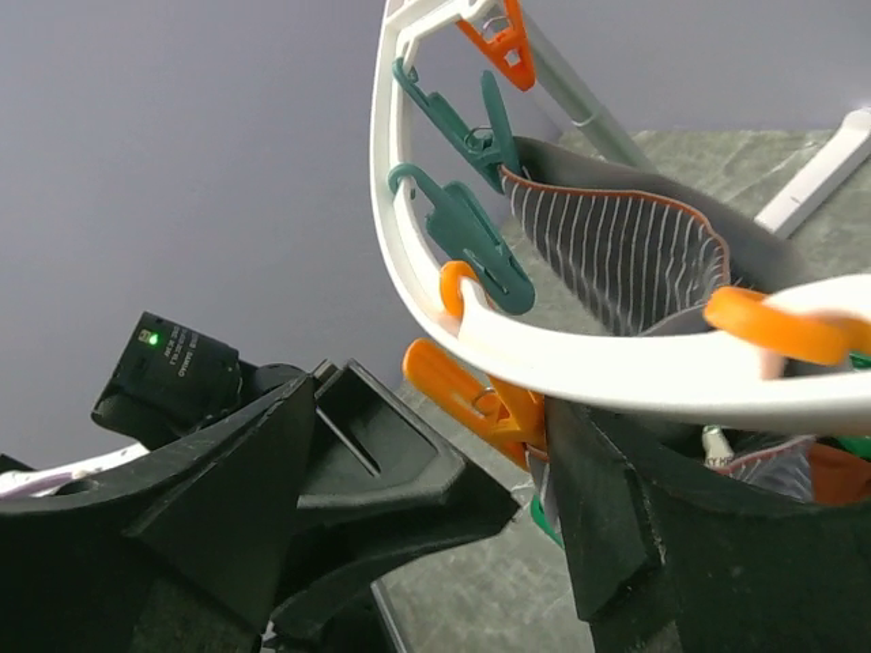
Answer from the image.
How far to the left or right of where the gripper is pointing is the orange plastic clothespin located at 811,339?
right 5.9 cm

